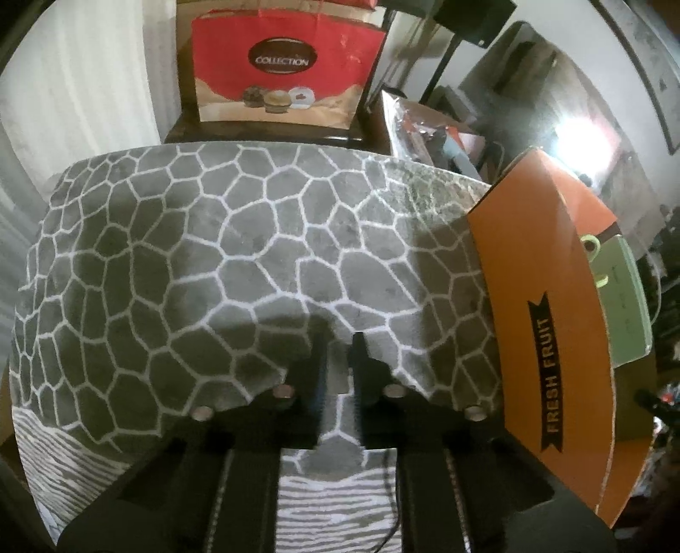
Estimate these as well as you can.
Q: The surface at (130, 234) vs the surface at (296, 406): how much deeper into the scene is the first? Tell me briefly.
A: Around 2.4 inches, I think.
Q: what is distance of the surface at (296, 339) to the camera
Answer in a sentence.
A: I'd estimate 5.5 inches.
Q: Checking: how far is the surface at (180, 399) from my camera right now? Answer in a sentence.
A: That's 4.3 inches.
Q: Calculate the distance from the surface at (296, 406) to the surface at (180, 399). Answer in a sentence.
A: They're about 3.2 inches apart.
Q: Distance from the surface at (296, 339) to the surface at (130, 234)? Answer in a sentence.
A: That's roughly 5.2 inches.
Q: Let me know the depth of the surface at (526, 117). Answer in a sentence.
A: The camera is 20.4 inches from the surface at (526, 117).
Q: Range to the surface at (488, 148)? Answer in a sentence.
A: The surface at (488, 148) sits about 23.1 inches away.
